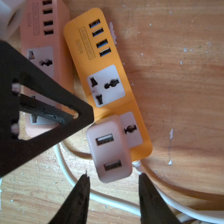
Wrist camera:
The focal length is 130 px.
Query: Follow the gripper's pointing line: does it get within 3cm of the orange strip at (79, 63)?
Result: No.
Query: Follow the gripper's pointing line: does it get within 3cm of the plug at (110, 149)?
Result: Yes.
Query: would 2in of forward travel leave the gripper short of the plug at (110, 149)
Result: No.
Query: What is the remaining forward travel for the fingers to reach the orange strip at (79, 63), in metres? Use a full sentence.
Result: Along where the gripper points, the separation between its tips and the orange strip at (79, 63) is 0.081m.
